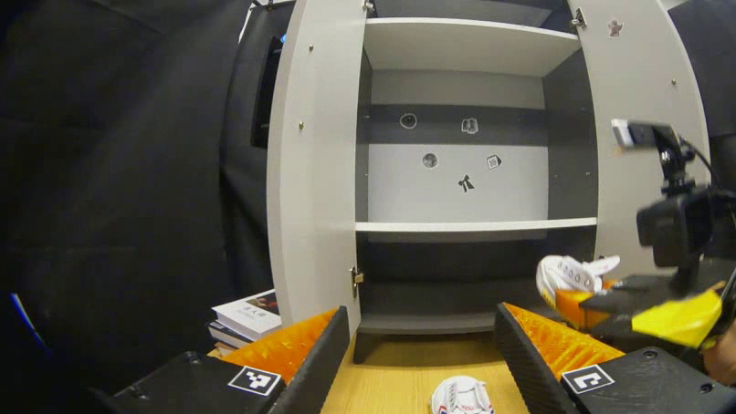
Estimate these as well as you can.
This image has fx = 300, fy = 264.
pixel (415, 142) vs pixel (598, 86) nearer - pixel (598, 86)
depth at pixel (424, 357) - 20.2 inches
pixel (619, 96) z distance from camera - 11.8 inches
